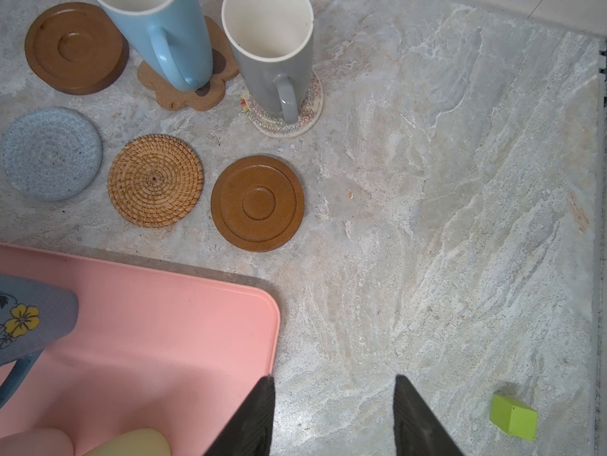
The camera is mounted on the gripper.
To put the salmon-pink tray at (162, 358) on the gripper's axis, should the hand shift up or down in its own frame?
down

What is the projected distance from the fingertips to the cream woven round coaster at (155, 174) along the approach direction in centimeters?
24.8

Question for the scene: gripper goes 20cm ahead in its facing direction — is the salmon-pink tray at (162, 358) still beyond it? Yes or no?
no

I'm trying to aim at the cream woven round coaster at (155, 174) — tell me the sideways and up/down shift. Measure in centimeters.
left: 20.2; up: 2.1

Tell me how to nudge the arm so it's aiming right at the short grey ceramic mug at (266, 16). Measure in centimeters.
left: 5.8; up: 16.3

